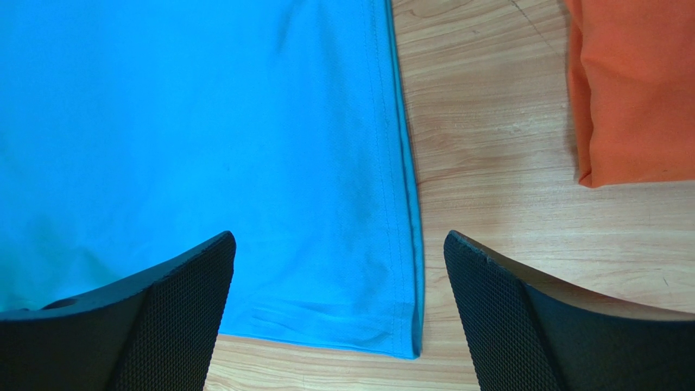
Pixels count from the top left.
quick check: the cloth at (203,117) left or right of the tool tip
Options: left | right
left
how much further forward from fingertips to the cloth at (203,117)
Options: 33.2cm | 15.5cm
15.5cm
